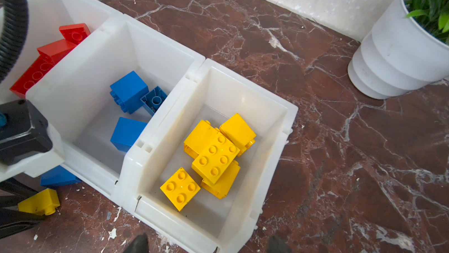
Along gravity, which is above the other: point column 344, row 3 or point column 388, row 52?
Point column 388, row 52
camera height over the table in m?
0.255 m
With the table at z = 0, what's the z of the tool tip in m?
0.148 m
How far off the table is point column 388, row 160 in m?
0.000 m
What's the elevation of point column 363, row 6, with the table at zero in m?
0.033 m
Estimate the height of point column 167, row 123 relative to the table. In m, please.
0.080 m
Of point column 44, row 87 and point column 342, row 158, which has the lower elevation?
Point column 342, row 158
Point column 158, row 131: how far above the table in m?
0.080 m
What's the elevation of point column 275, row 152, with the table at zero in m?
0.078 m
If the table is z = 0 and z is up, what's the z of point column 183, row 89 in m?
0.080 m
